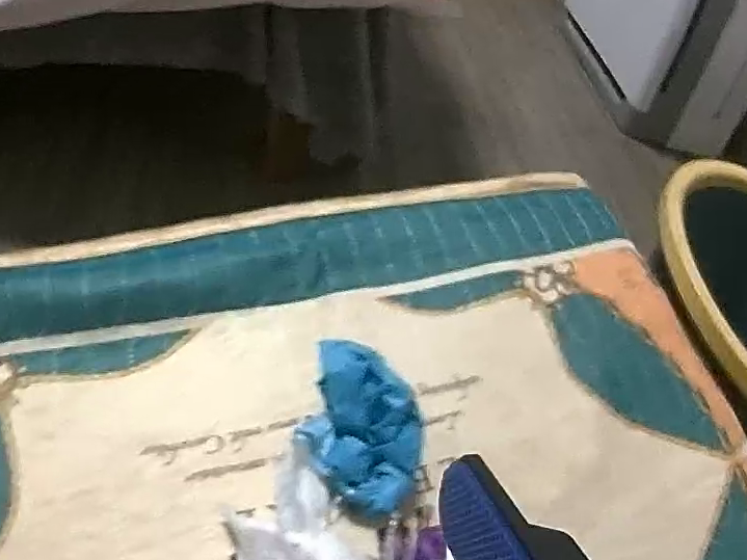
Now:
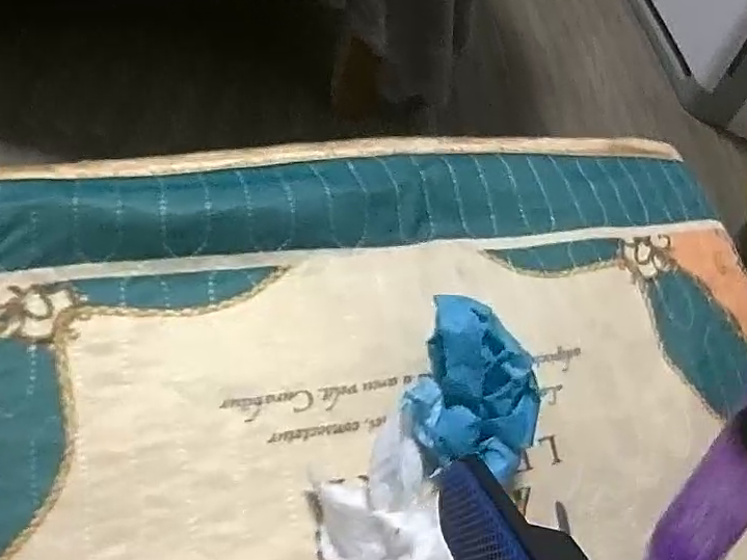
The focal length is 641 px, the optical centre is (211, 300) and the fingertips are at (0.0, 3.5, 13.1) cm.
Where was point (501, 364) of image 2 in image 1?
[382, 396]
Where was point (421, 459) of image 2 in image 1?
[323, 486]
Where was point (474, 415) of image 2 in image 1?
[363, 443]
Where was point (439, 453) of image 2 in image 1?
[335, 480]
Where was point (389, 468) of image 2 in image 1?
[288, 494]
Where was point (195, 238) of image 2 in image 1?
[114, 311]
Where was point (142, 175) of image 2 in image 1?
[68, 259]
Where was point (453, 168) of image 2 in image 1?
[349, 226]
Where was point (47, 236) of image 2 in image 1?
out of view
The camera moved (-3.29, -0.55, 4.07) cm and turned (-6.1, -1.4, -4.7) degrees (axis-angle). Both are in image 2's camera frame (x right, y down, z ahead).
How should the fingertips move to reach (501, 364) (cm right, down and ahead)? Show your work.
In image 1: (382, 396)
Lens distortion: too large to triangulate
Estimated depth ≈ 22.3 cm
Right of the camera ≈ 10.9 cm
Down from the camera ≈ 2.4 cm
From the fingertips = (right, down, depth) - fingertips = (10.9, 2.4, 22.3) - (0.0, 3.5, 13.1) = (10.9, -1.1, 9.2) cm
Would the fingertips close on that exact spot? no
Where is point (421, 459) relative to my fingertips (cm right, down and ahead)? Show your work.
In image 1: (323, 486)
Lens distortion: too large to triangulate
Estimated depth ≈ 23.1 cm
Right of the camera ≈ 8.0 cm
Down from the camera ≈ 6.1 cm
From the fingertips = (right, down, depth) - fingertips = (8.0, 6.1, 23.1) - (0.0, 3.5, 13.1) = (8.0, 2.6, 10.0) cm
Would the fingertips close on that exact spot? no
